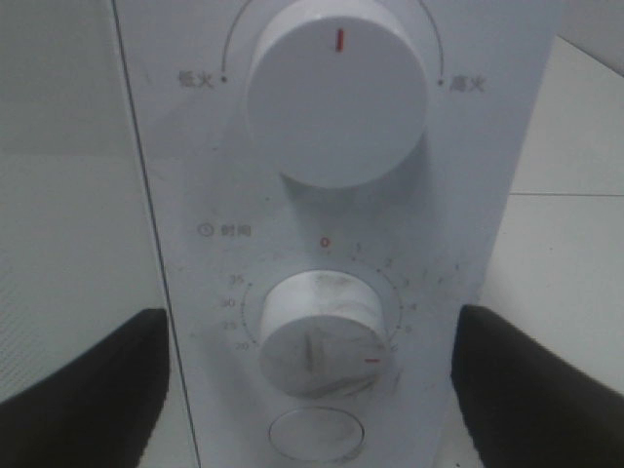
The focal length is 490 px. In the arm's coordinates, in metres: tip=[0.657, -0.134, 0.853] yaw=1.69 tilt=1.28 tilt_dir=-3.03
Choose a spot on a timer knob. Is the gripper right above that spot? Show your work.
Timer knob: pixel (322, 331)
Where the gripper would land: below the picture
Gap right in the picture ≈ 0.003 m
Gap up in the picture ≈ 0.012 m
Picture right, in the arm's axes = (cos(yaw), sin(yaw)) = (cos(1.69), sin(1.69)) = (-0.119, 0.993)
Picture up, in the arm's axes = (-sin(yaw), cos(yaw)) = (-0.993, -0.119)
Move = gap right × picture right + gap up × picture up = 0.003 × (-0.119, 0.993) + 0.012 × (-0.993, -0.119) = (-0.012, 0.002) m
New position = tip + move = (0.657, -0.134) + (-0.012, 0.002) = (0.645, -0.132) m
Distance to move = √((-0.012)² + 0.002²) = 0.012 m
Lined up (within 0.02 m)? 0.012 < 0.02, so yes
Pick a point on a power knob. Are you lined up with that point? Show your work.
Power knob: pixel (336, 102)
Where the gripper would land: below the picture
Gap right in the picture ≈ 0.003 m
Gap up in the picture ≈ 0.019 m
Picture right, in the arm's axes = (cos(yaw), sin(yaw)) = (cos(1.69), sin(1.69)) = (-0.119, 0.993)
Picture up, in the arm's axes = (-sin(yaw), cos(yaw)) = (-0.993, -0.119)
Move = gap right × picture right + gap up × picture up = 0.003 × (-0.119, 0.993) + 0.019 × (-0.993, -0.119) = (-0.019, 0.001) m
New position = tip + move = (0.657, -0.134) + (-0.019, 0.001) = (0.638, -0.133) m
Distance to move = √((-0.019)² + 0.001²) = 0.019 m
Lined up (within 0.02 m)? 0.019 < 0.02, so yes
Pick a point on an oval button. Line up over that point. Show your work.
Oval button: pixel (314, 433)
Where the gripper would land: below the picture
Gap right in the picture ≈ 0.006 m
Gap up in the picture ≈ 0.022 m
Picture right, in the arm's axes = (cos(yaw), sin(yaw)) = (cos(1.69), sin(1.69)) = (-0.119, 0.993)
Picture up, in the arm's axes = (-sin(yaw), cos(yaw)) = (-0.993, -0.119)
Move = gap right × picture right + gap up × picture up = 0.006 × (-0.119, 0.993) + 0.022 × (-0.993, -0.119) = (-0.023, 0.003) m
New position = tip + move = (0.657, -0.134) + (-0.023, 0.003) = (0.634, -0.131) m
Distance to move = √((-0.023)² + 0.003²) = 0.023 m
Lined up before moving (within 0.02 m)? 0.023 ≥ 0.02, so no
